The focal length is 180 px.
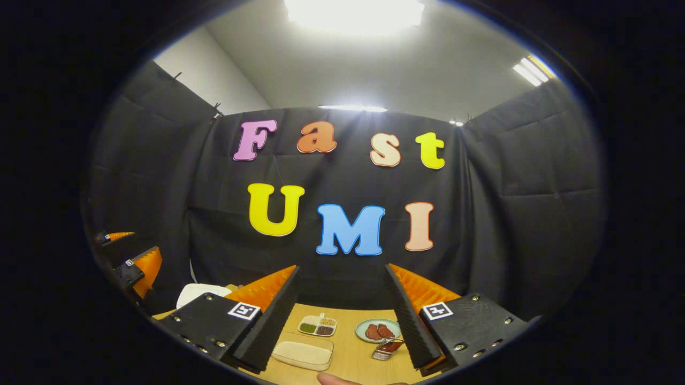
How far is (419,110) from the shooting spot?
2.629 meters

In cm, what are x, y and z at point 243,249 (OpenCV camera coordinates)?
(-55.5, 33.9, 79.5)

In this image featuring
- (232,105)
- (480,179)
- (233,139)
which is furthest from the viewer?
(232,105)

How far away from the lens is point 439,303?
6.5 cm

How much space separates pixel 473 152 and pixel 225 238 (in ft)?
5.319

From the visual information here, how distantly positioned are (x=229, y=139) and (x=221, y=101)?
1.503m

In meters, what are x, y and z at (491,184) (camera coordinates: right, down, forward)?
(0.801, -0.069, 0.686)

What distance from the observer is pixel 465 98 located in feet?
6.192

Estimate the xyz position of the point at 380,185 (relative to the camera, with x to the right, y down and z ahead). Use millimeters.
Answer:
(191, -61, 904)

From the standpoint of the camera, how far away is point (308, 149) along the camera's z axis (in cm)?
92.8

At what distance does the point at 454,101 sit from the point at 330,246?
3.174 m

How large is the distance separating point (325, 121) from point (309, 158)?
0.314 m

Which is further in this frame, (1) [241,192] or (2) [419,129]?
(2) [419,129]

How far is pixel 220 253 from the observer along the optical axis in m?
0.773

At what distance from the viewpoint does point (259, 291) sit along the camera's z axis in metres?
0.094

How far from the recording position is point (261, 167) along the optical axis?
89.5cm

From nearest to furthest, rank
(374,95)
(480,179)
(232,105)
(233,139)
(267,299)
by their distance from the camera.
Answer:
(267,299)
(480,179)
(233,139)
(232,105)
(374,95)

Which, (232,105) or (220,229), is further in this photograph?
(232,105)

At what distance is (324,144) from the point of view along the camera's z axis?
3.075 feet

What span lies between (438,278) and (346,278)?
1.753 feet

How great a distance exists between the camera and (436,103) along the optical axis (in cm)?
229.9

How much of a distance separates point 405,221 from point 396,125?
0.692m

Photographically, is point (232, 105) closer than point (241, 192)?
No
